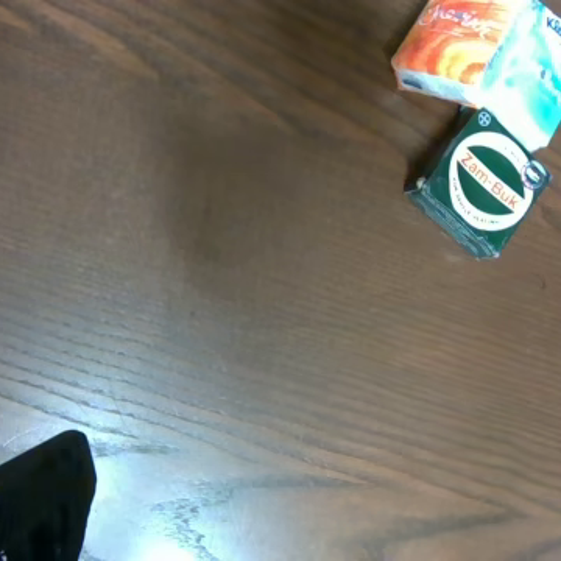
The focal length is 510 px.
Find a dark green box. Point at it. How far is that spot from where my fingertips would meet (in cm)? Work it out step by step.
Where the fingertips would meet: at (326, 461), depth ≈ 9.5 cm
Dark green box: at (477, 192), depth ≈ 28.5 cm
Forward = object depth − fingertip depth = 28.5 − 9.5 = 19.0 cm
Right of the fingertips ≈ 8.3 cm
Down from the fingertips ≈ -8.4 cm
Straight-line distance = √(forward² + right² + down²) = √(19.0² + 8.3² + (-8.4)²) = 22.4 cm
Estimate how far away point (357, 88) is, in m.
0.29
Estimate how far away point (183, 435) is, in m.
0.27
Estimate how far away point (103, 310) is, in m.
0.26
